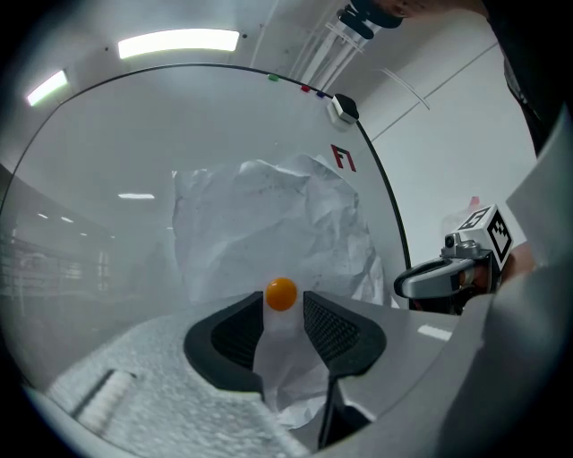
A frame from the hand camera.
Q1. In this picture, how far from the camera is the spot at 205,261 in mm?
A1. 106 mm.

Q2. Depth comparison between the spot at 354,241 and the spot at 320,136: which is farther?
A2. The spot at 320,136.

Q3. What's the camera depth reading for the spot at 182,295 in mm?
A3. 94 mm.

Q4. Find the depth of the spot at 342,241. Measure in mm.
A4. 153 mm.

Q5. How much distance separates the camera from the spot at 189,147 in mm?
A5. 134 mm.

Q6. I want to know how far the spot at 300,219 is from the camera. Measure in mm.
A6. 149 mm.

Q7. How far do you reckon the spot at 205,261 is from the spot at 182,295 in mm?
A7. 39 mm.

